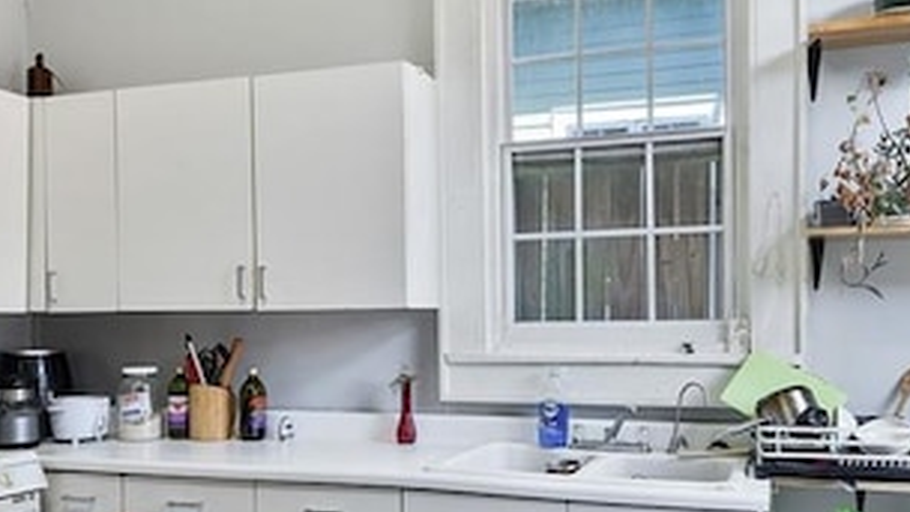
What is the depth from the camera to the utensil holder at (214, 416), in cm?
326.2
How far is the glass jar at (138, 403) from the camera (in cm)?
327.9
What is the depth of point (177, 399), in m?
3.334
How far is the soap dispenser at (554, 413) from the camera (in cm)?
293.9
